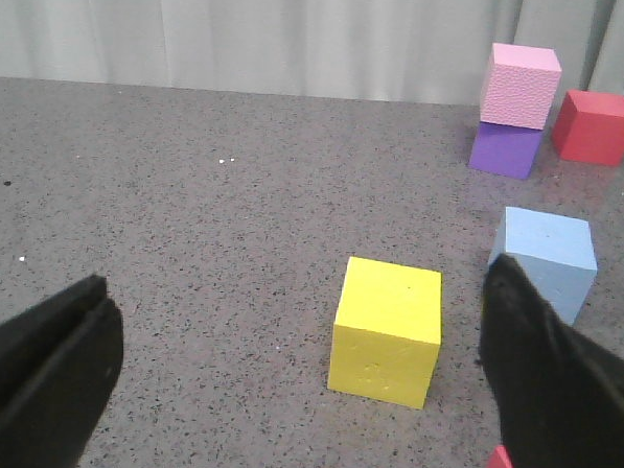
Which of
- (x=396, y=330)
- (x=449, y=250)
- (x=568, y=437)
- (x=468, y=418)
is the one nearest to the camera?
(x=568, y=437)

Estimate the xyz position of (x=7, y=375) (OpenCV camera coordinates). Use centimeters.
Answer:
(-3.9, 1.8, 6.8)

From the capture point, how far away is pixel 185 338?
14.18 inches

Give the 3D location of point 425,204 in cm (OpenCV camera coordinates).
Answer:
(11.1, -2.9, 49.8)

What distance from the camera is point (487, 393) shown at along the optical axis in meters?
0.336

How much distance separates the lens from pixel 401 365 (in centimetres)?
30.3

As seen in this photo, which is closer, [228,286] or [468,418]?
[468,418]

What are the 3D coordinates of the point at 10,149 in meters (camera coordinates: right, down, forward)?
(-0.320, -0.090, 0.547)

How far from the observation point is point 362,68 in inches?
26.09

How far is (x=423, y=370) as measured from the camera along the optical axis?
301mm

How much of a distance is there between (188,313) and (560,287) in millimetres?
262

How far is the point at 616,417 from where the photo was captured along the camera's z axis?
0.221ft

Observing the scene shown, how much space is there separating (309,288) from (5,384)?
1.107 ft

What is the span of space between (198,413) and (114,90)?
504mm

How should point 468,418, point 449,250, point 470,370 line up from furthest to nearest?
point 449,250
point 470,370
point 468,418

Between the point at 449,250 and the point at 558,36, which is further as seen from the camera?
the point at 558,36

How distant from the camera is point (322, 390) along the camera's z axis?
0.333 m

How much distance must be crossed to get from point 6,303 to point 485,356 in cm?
37.9

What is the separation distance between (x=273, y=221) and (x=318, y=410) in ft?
0.628

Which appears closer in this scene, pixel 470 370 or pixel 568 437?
pixel 568 437

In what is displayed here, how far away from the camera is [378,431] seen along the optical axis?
0.313 m

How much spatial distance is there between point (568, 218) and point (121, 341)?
36.6 centimetres

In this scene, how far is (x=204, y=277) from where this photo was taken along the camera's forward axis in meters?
0.408
